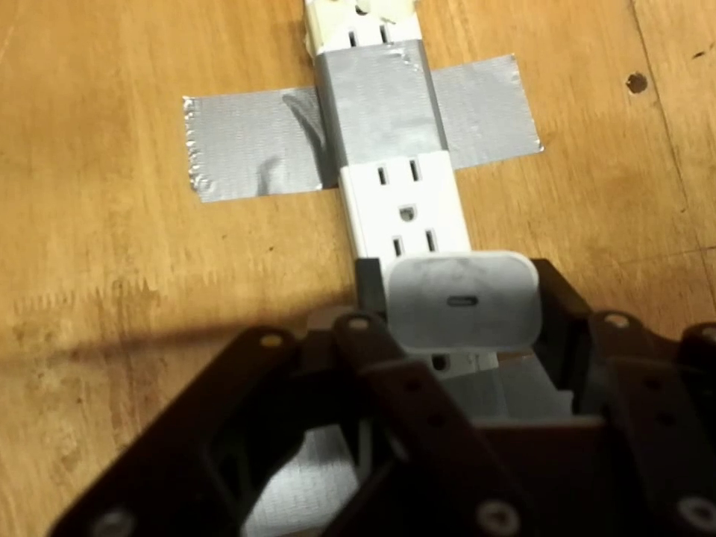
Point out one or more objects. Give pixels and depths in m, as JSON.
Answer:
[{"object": "adapter", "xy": [465, 324], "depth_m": 0.158}]

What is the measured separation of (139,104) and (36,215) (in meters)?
0.062

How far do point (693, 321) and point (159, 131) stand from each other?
241mm

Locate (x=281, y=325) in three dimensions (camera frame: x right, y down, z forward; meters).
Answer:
(-0.031, 0.023, 0.224)

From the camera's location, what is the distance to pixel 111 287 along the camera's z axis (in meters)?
0.224

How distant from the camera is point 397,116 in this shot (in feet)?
0.691

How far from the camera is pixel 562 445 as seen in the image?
0.093 m

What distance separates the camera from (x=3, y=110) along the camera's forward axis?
0.234 meters

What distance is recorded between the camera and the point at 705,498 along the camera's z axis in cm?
7.2

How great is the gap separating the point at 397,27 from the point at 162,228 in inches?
4.93

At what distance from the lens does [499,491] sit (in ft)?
0.235

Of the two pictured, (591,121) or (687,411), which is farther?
(591,121)

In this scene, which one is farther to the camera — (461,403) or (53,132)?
(53,132)

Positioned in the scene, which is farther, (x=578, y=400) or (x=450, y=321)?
(x=450, y=321)

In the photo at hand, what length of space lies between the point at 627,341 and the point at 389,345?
5.5cm

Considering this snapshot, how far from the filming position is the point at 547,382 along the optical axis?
0.224 metres

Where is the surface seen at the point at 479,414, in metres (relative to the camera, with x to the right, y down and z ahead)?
(0.043, 0.052, 0.195)

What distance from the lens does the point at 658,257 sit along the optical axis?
23.4 cm
